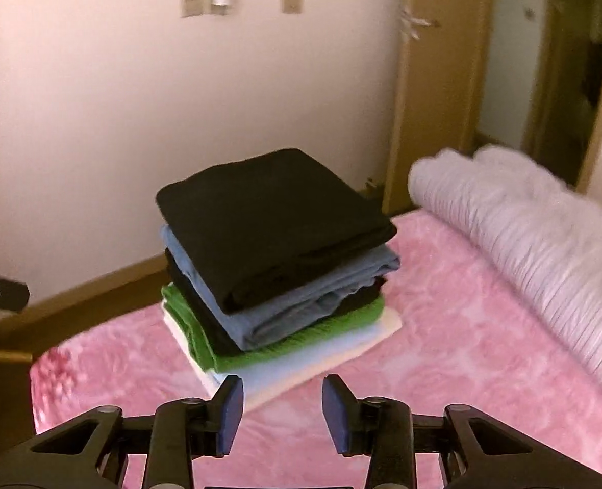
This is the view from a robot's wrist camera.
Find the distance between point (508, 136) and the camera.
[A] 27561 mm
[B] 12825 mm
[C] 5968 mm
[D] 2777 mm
D
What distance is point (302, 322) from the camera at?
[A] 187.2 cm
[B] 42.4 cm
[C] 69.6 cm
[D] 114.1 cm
B
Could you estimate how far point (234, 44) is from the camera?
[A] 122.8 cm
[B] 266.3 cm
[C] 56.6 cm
A
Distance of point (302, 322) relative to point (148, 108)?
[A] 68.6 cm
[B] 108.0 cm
B
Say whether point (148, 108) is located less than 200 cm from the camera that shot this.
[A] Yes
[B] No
A
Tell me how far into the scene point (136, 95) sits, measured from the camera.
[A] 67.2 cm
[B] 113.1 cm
B
